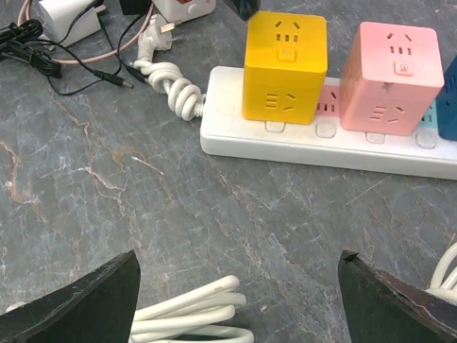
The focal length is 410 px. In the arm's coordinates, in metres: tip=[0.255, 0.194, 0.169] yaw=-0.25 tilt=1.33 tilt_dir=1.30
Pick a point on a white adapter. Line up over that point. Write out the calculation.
White adapter: at (65, 5)
Where the gripper would land: (228, 328)
Gap right in the image ≈ -0.155 m
Gap up in the image ≈ 0.287 m
Image right, in the arm's axes = (cos(yaw), sin(yaw)) = (cos(-0.25), sin(-0.25)) = (0.969, -0.247)
Image up, in the arm's axes = (-sin(yaw), cos(yaw)) = (0.247, 0.969)
Move = gap right × image right + gap up × image up = -0.155 × (0.969, -0.247) + 0.287 × (0.247, 0.969) = (-0.079, 0.316) m
Target = tip + move = (0.255, 0.194) + (-0.079, 0.316) = (0.176, 0.510) m
Length of the move = √((-0.079)² + 0.316²) = 0.326 m
Lined up to begin with (within 0.02 m)? 0.326 ≥ 0.02, so no
